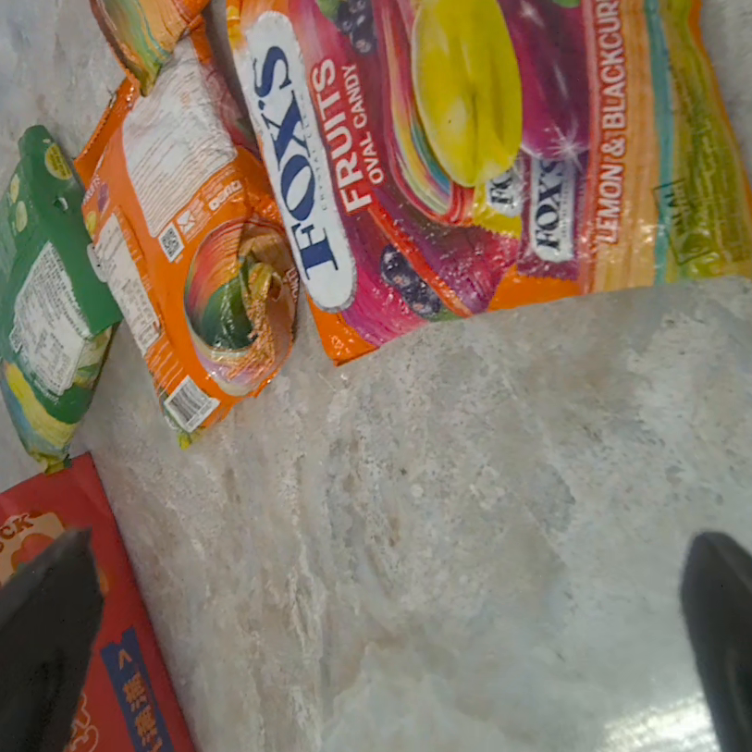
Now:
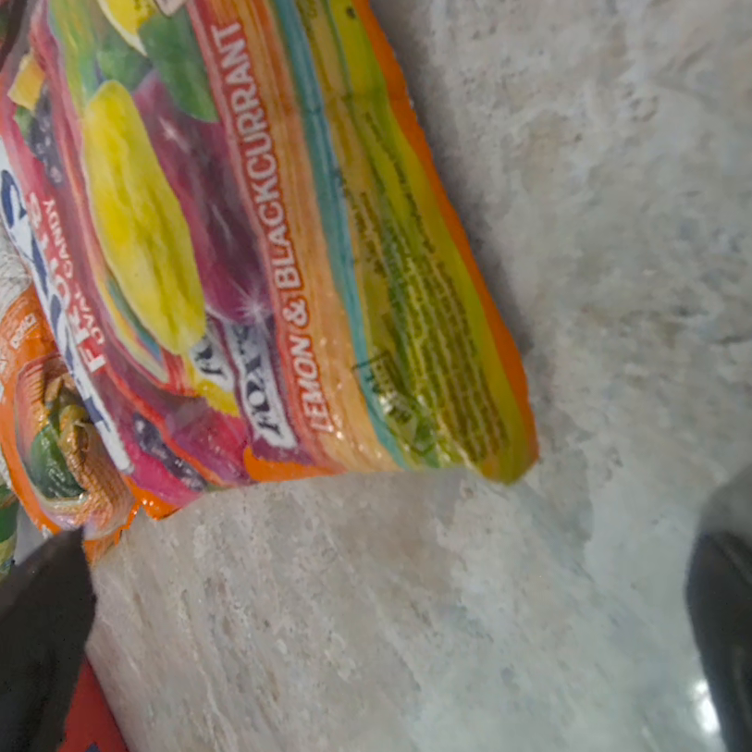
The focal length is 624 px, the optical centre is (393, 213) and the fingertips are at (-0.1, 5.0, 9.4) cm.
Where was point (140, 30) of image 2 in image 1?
out of view
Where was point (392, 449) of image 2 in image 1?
[662, 257]
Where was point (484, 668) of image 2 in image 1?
[649, 470]
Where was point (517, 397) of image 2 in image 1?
out of view
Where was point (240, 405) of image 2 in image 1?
[525, 226]
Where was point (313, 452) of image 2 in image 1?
[582, 265]
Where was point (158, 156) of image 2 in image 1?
[510, 29]
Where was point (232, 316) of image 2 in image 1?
[542, 153]
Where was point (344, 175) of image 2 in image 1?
[670, 55]
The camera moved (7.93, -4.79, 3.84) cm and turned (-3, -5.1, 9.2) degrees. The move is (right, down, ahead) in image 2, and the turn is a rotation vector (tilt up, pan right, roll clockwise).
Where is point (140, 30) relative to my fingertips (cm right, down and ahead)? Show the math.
Same point in image 1: out of view, so can't triangulate
Depth ~ 11.6 cm
Right of the camera ~ -4.7 cm
Down from the camera ~ -3.2 cm
Offset = (right, down, depth) - fingertips = (-4.7, -3.2, 11.6) - (-0.1, 5.0, 9.4) = (-4.6, -8.2, 2.2) cm
Would the fingertips close on that exact spot? no
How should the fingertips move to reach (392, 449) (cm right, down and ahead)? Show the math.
Same point in image 1: (662, 257)
Lens distortion: small
With the camera's turn undone = (662, 257) rotated by (3, 5.1, -9.2) degrees = (731, 176)
Shift in x = 731 - 392 = 339 px
Pixels from centre = 731 - 393 = 338 px
Depth = (focal length * move right - pixels from centre * move ahead) / shift = (624 * 7.93 - 338 * 3.84) / 339 = (4948.32 - 1297.92) / 339 = 3650.4 / 339 = 10.8 cm
Right of the camera ~ 0.0 cm
Down from the camera ~ 3.8 cm
Offset = (right, down, depth) - fingertips = (0.0, 3.8, 10.8) - (-0.1, 5.0, 9.4) = (0.1, -1.2, 1.4) cm
Would the fingertips close on that exact spot? no
